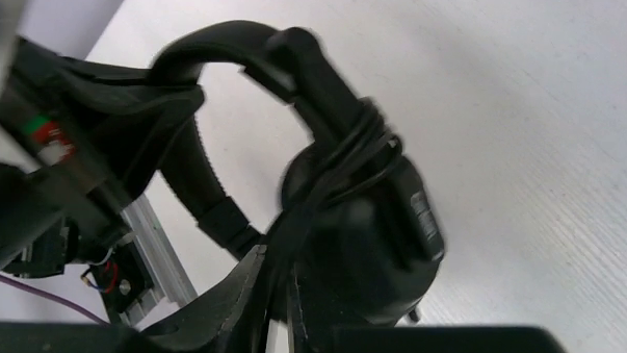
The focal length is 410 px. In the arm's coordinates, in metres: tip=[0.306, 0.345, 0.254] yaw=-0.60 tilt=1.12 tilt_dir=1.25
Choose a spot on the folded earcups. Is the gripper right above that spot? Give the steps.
Folded earcups: pixel (377, 233)
Spot straight below the gripper: (277, 253)
Gap right in the image ≈ 0.024 m
Gap up in the image ≈ 0.011 m
Image right, in the arm's axes = (cos(yaw), sin(yaw)) = (cos(-0.60), sin(-0.60)) = (0.825, -0.565)
Image up, in the arm's axes = (-sin(yaw), cos(yaw)) = (0.565, 0.825)
Move = gap right × image right + gap up × image up = 0.024 × (0.825, -0.565) + 0.011 × (0.565, 0.825) = (0.026, -0.004) m
Goal = tip + move = (0.306, 0.345) + (0.026, -0.004) = (0.332, 0.341) m
Distance to move = √(0.026² + (-0.004)²) = 0.026 m
Lined up (within 0.02 m)? 0.026 ≥ 0.02, so no
